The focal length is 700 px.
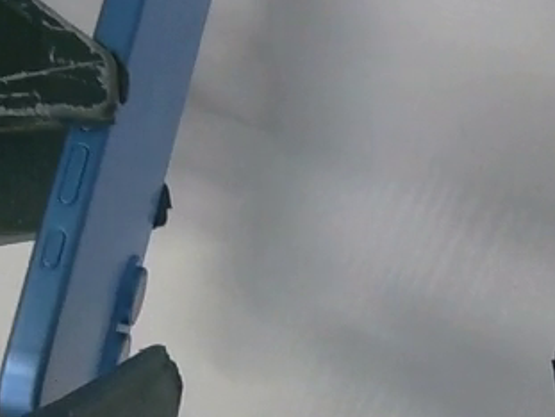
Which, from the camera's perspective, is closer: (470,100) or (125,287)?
(125,287)

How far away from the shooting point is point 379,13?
0.234 metres

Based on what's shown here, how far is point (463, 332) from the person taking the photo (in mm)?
202

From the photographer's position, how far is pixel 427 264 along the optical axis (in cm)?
21.1

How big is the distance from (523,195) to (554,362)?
0.050 m

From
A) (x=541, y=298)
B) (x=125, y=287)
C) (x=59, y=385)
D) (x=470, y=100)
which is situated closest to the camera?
(x=59, y=385)

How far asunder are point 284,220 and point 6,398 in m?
0.130

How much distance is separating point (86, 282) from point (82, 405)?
0.032m

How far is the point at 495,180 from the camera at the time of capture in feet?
0.669

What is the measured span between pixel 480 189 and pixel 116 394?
130 mm

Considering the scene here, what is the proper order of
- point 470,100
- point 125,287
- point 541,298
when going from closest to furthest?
point 125,287, point 541,298, point 470,100

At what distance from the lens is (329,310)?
0.744ft

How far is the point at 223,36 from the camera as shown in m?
0.267

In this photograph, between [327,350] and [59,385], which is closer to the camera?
[59,385]

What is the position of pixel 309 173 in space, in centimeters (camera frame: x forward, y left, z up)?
(23.9, -1.1, 1.1)

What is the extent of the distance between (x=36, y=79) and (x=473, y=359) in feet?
0.450

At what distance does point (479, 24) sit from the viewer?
0.215m

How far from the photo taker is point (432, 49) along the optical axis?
22.2 centimetres

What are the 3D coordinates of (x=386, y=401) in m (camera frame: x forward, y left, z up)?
(0.211, -0.034, -0.060)

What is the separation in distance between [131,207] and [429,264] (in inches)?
3.83

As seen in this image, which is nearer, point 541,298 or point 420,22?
point 541,298

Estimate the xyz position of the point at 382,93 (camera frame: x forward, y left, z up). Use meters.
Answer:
(0.229, -0.035, 0.037)

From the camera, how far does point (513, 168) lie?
202mm
